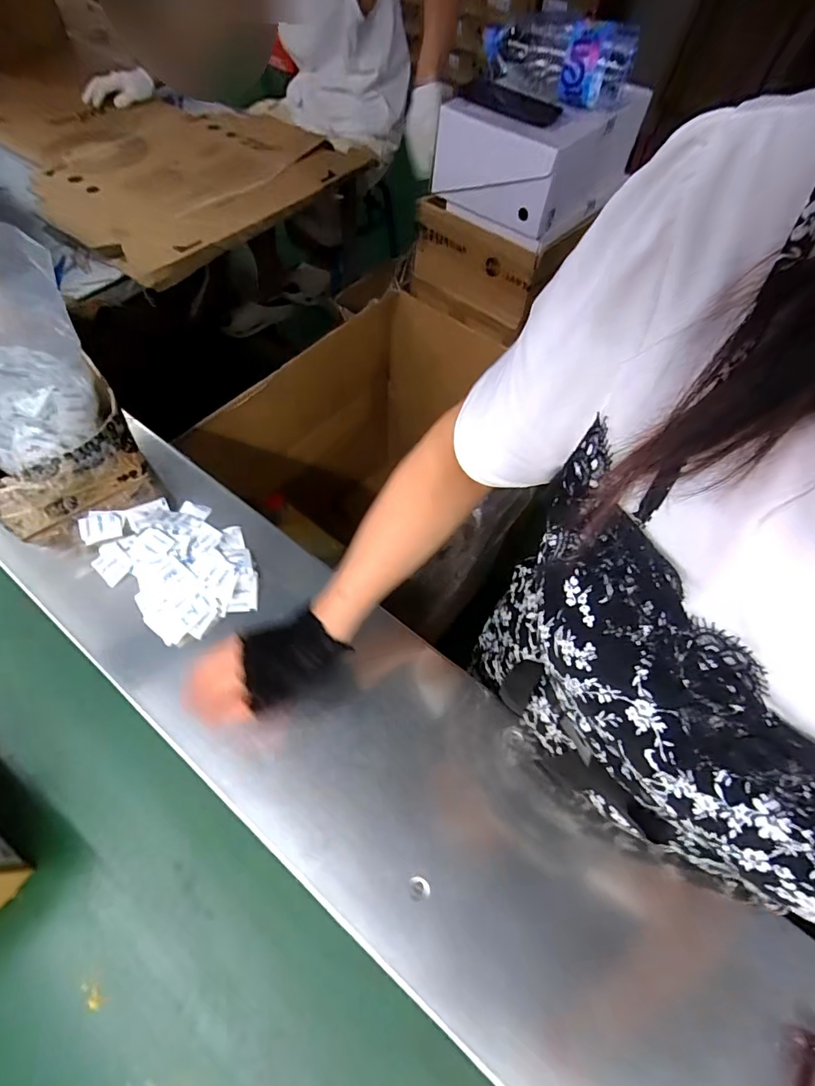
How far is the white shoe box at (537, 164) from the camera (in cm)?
85.4
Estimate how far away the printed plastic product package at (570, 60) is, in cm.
80.6
